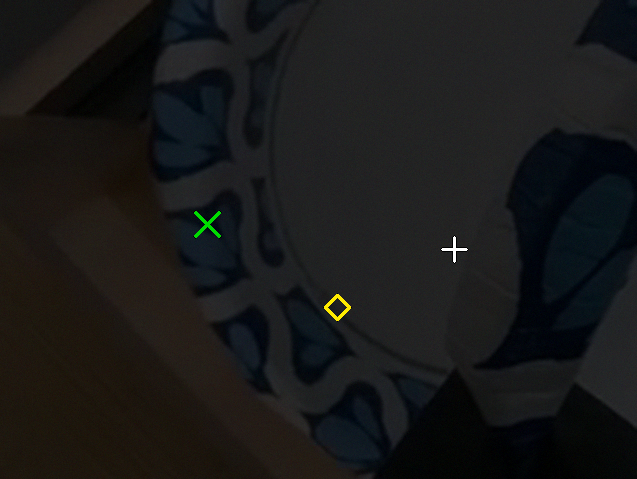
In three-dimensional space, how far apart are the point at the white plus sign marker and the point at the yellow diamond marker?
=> 3.4 centimetres
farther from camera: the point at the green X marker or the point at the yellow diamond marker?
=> The point at the yellow diamond marker
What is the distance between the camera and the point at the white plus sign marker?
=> 23.8 centimetres
